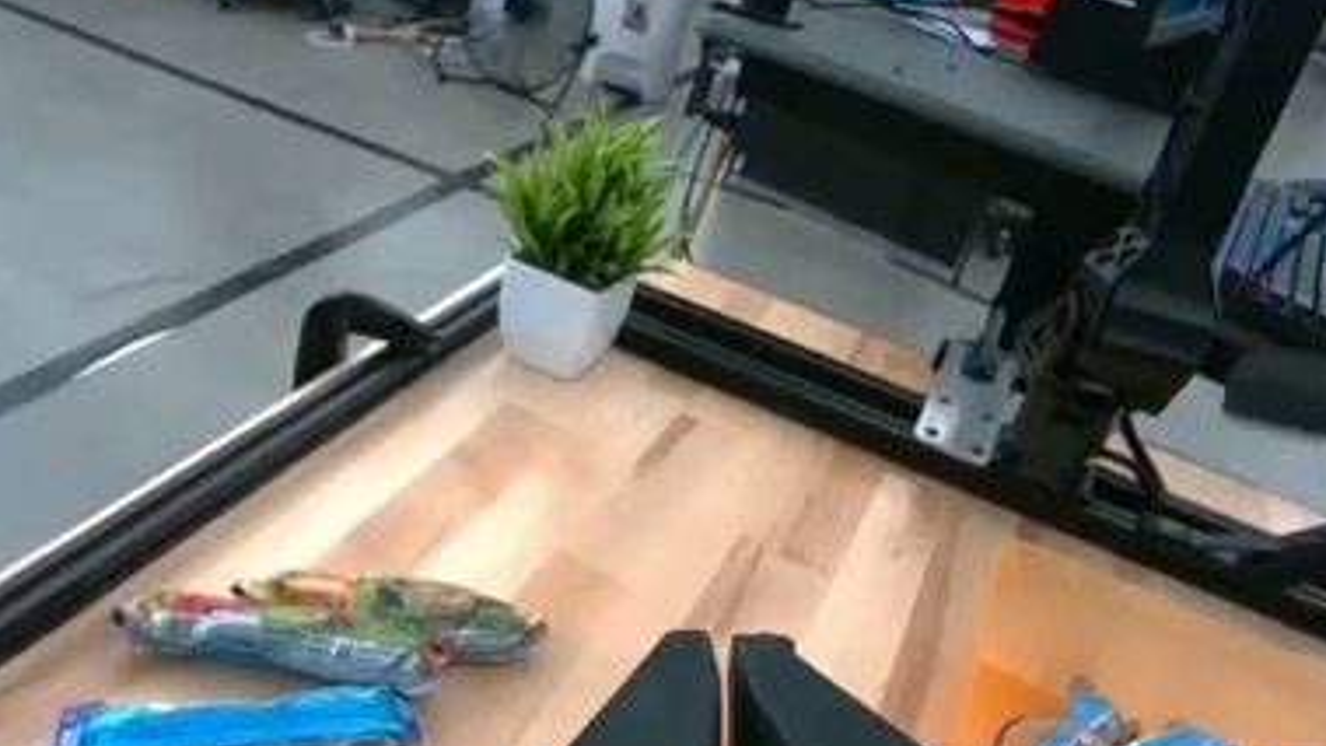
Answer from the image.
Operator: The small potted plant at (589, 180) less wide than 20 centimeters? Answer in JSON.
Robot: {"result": true}
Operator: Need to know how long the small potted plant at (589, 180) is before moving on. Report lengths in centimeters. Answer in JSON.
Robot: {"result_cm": 15.0}
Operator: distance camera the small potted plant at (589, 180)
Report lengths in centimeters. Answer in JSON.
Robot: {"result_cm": 65.9}
